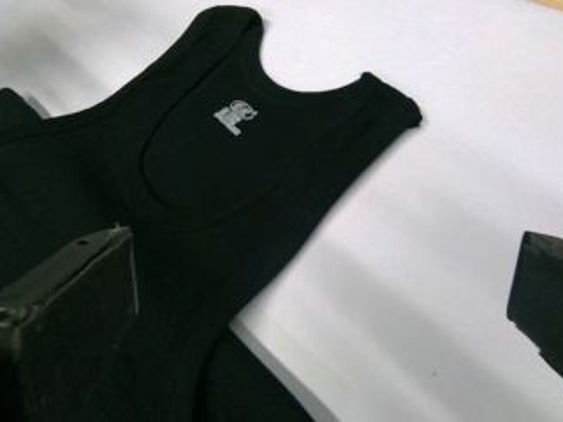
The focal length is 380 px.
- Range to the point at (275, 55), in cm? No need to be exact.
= 30
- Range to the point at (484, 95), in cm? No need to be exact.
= 24
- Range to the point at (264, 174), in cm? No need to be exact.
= 24
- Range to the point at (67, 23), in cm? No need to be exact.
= 38
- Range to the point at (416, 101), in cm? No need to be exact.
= 25
